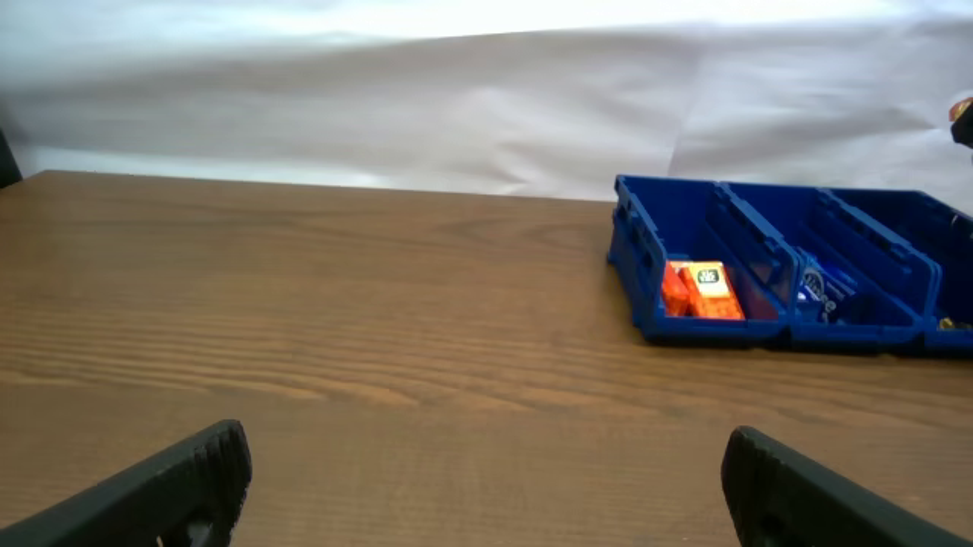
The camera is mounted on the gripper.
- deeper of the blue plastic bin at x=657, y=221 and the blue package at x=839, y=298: The blue plastic bin
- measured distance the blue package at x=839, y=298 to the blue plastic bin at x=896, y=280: 3.9 centimetres
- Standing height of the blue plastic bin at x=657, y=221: 8.2 centimetres
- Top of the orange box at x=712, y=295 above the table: 4.6 centimetres
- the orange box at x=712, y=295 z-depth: 38.9 centimetres
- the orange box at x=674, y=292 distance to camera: 38.9 centimetres
